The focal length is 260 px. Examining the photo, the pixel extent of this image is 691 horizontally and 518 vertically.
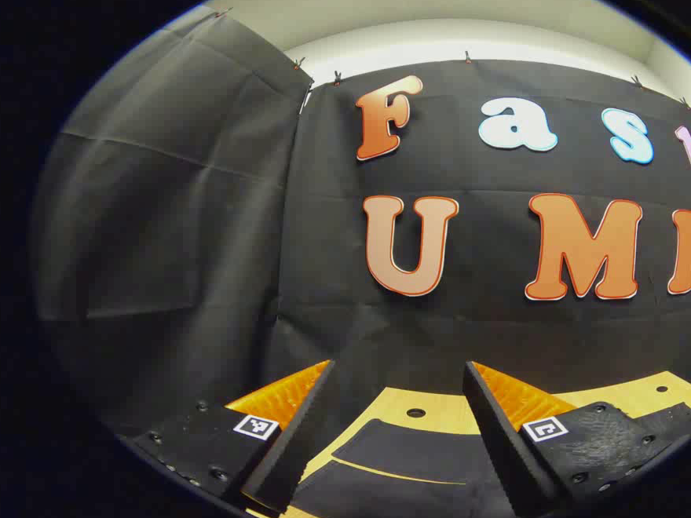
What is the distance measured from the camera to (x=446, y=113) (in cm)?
60.2

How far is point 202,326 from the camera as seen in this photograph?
0.614 meters

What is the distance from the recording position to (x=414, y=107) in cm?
65.7

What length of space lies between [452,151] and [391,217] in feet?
0.941

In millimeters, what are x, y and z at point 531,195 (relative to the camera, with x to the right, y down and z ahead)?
(462, -190, 491)

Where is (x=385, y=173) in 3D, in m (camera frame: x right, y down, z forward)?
(0.113, -0.299, 0.729)

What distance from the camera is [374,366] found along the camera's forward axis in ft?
2.561

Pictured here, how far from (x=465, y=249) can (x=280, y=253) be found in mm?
619

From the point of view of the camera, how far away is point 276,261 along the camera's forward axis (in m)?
0.876

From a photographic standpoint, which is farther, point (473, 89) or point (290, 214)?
point (290, 214)

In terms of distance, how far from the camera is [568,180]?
1.391 feet

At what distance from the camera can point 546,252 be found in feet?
1.555

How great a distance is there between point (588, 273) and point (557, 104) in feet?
1.933

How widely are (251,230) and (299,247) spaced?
0.180 meters

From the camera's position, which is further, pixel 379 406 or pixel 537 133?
pixel 379 406

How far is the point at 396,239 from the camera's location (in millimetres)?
719

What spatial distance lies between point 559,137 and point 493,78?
0.323 m

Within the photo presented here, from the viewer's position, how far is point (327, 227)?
2.721ft

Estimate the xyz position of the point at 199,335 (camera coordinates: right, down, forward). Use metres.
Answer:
(-0.431, 0.239, 0.600)

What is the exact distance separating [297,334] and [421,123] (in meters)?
0.894

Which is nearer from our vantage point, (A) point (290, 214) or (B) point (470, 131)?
(B) point (470, 131)
